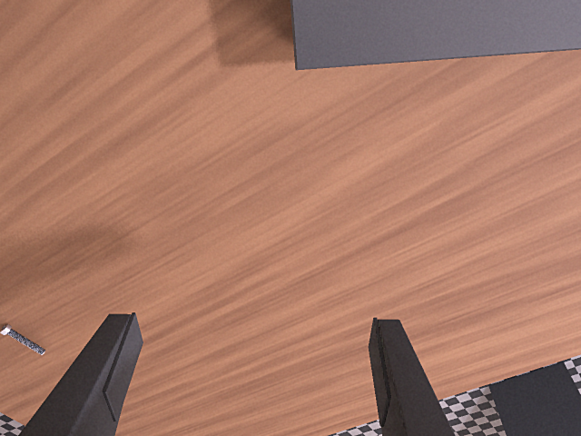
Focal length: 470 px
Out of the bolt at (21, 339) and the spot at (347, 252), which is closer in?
the spot at (347, 252)
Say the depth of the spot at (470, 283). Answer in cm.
about 24.5cm
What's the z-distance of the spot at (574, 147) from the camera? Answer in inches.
about 7.7in
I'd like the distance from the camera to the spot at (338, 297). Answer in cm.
about 25.4cm
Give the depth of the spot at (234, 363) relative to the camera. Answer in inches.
about 11.4in
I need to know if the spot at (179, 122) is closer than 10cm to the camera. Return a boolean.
false
